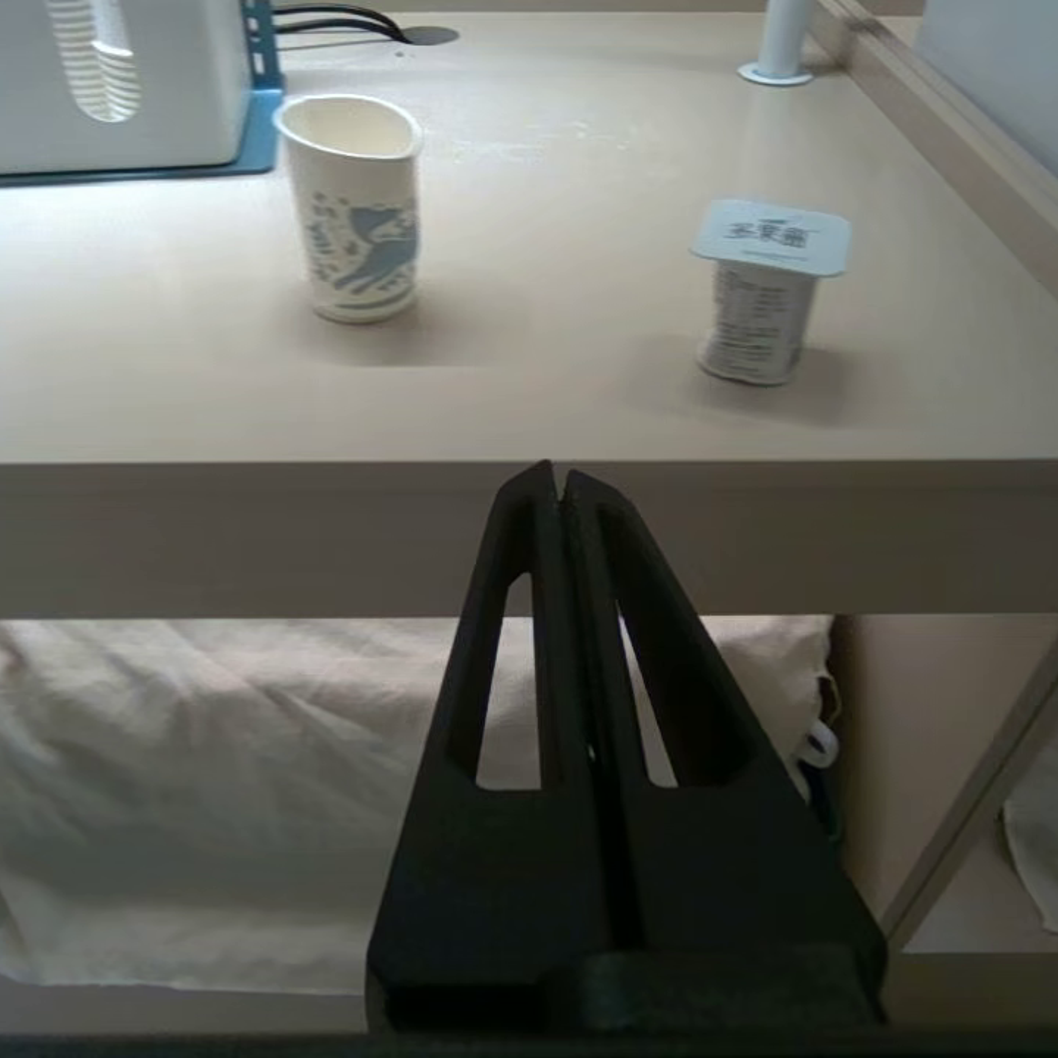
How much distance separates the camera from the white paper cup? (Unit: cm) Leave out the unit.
42.2
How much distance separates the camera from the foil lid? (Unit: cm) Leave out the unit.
40.3
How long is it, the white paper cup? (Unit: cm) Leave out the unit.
10.8
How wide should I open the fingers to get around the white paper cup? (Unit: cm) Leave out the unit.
5.9
